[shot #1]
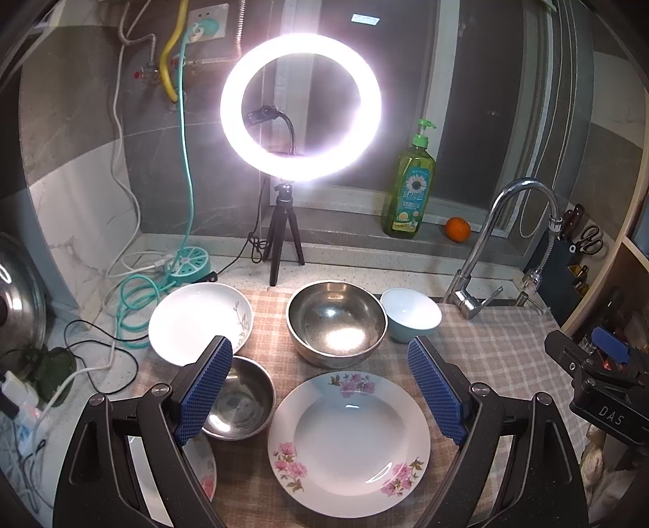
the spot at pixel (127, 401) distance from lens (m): 0.059
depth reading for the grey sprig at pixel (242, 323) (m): 0.392
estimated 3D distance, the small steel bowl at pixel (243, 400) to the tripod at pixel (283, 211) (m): 0.337
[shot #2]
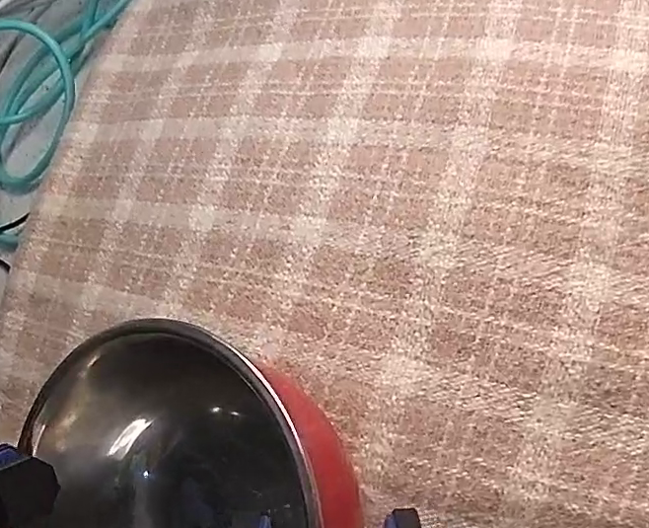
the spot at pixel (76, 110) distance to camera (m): 0.289
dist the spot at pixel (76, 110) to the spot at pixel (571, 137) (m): 0.234
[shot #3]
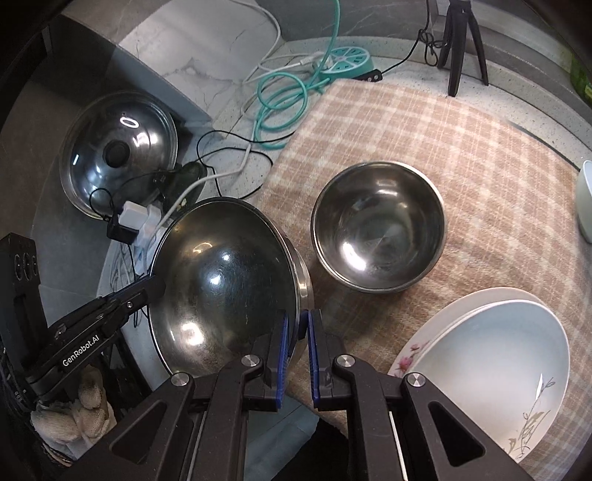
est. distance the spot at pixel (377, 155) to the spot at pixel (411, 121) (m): 0.075
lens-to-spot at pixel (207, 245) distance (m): 0.175
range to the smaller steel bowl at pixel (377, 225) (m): 0.202
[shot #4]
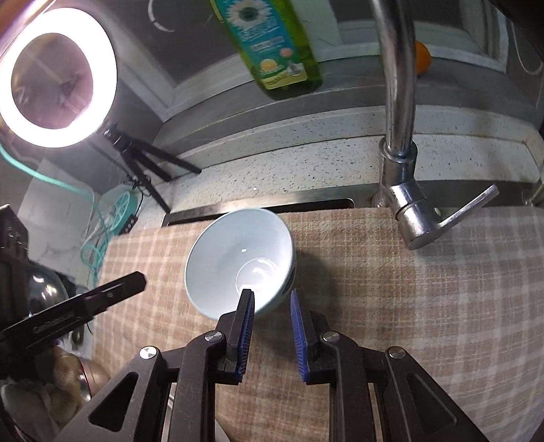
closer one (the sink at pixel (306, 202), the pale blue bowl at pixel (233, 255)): pale blue bowl
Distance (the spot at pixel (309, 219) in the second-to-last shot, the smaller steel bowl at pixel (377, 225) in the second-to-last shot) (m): 0.082
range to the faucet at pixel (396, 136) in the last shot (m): 0.135
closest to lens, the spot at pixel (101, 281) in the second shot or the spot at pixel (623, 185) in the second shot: spot at pixel (623, 185) in the second shot
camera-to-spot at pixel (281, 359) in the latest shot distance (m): 0.179
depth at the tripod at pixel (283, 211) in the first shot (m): 0.465
